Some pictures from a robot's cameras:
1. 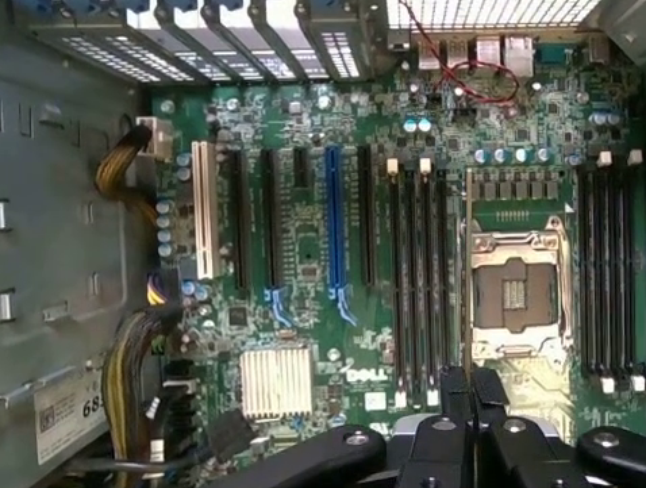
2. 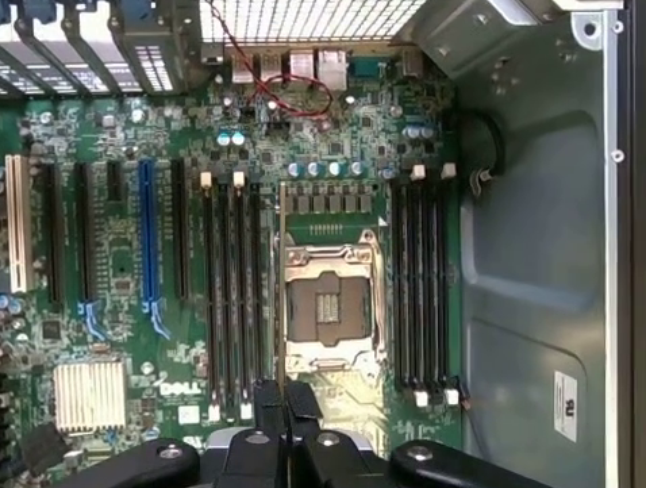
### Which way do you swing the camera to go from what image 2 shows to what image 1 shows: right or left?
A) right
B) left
B) left

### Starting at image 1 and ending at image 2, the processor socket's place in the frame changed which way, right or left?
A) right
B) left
B) left

